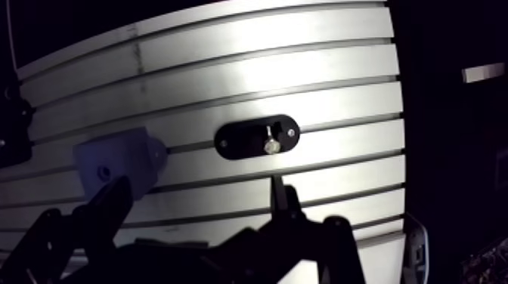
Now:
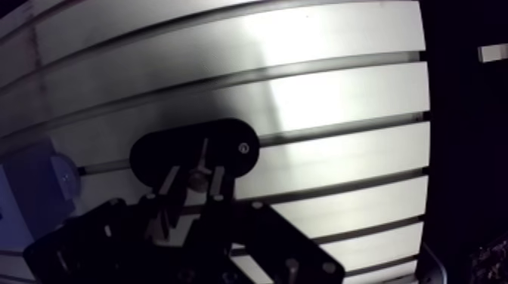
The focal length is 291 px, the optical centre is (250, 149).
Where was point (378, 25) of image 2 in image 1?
[369, 60]
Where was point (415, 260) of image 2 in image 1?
[402, 219]
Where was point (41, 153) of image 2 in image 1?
[141, 135]
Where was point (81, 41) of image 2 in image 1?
[179, 59]
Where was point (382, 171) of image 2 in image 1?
[373, 150]
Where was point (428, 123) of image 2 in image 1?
[402, 120]
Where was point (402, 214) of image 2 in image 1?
[388, 181]
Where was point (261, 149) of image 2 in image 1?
[300, 134]
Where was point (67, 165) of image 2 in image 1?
[159, 145]
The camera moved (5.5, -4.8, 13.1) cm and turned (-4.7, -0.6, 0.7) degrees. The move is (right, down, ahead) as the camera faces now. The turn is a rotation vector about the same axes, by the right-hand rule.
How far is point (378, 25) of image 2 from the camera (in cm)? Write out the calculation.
Same point in image 1: (369, 60)
Lens distortion: too large to triangulate
Depth by eye: about 18.8 cm
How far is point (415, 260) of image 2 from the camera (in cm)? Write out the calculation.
Same point in image 1: (402, 219)
Lens distortion: too large to triangulate
Depth by eye: about 25.4 cm
